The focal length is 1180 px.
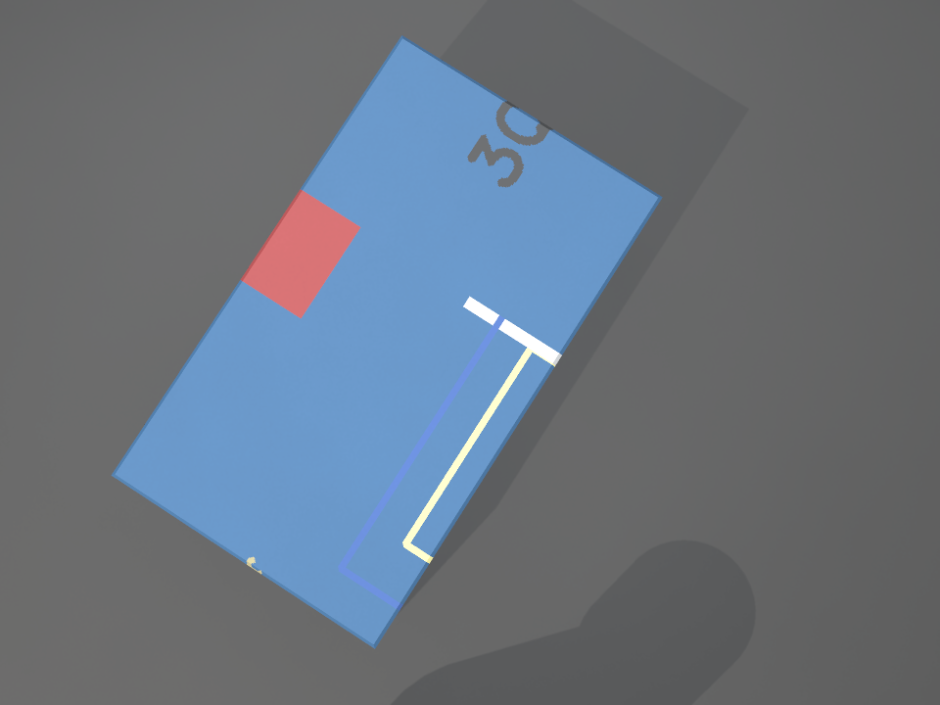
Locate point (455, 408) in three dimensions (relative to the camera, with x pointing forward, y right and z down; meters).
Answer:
(0.266, -0.003, 0.013)

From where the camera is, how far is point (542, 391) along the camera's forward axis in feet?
1.01

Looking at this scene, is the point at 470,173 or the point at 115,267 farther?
the point at 115,267

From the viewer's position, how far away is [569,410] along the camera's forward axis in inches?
12.12

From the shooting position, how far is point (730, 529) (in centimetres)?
30.5

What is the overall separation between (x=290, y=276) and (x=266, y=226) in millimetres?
49

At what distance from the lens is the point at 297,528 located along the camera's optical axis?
264 millimetres

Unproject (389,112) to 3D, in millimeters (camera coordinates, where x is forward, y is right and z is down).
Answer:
(272, -19, -55)

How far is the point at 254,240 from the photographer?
31.3 cm

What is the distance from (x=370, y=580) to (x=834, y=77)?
0.589 ft

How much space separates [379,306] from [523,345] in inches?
1.33

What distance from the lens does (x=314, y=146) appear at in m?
0.32

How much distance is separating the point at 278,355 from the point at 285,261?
2.2cm

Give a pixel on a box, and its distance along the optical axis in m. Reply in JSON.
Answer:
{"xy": [387, 340], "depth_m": 0.267}

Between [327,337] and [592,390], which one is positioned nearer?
[327,337]

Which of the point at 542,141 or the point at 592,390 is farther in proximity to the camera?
the point at 592,390

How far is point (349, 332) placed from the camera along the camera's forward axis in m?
0.27

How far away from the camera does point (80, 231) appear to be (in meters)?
0.31
